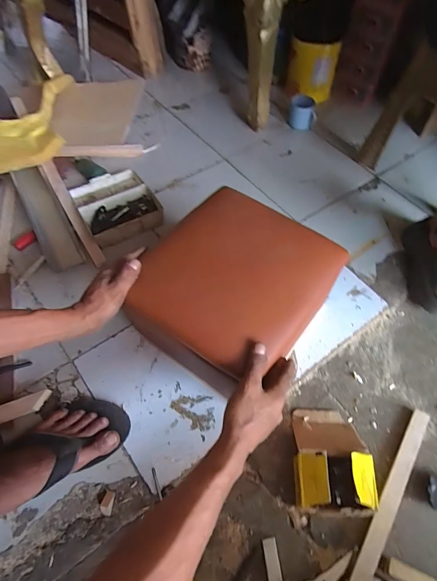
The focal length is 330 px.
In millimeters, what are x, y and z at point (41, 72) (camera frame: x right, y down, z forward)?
(-494, -603, 1039)

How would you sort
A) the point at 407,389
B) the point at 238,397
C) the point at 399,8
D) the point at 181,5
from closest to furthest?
1. the point at 238,397
2. the point at 407,389
3. the point at 399,8
4. the point at 181,5

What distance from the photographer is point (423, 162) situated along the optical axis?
0.946 metres

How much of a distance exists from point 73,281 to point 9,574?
0.495 m

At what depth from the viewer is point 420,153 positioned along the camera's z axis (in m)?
0.956

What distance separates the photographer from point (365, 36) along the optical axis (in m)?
0.943

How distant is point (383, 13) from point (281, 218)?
2.399ft

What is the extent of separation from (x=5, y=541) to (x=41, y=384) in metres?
0.238

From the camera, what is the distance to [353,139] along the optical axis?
3.268ft

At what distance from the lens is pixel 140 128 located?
0.977 metres

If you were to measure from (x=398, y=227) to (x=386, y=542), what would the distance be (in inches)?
26.31

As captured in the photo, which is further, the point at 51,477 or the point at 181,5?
the point at 181,5

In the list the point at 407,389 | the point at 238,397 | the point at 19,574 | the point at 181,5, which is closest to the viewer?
the point at 238,397

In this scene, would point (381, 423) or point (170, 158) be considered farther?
point (170, 158)

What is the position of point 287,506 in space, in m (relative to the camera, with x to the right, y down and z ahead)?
(0.114, 0.359, 0.497)

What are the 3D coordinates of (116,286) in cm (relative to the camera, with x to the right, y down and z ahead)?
(-14.4, 0.0, 48.7)

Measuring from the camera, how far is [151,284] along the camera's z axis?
501 millimetres

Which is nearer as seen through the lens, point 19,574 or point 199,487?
point 199,487

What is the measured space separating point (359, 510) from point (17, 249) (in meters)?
0.831

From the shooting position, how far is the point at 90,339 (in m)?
0.641

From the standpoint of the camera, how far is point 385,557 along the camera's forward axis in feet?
1.423

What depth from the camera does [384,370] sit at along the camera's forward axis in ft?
2.023

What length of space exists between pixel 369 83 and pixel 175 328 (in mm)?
1038
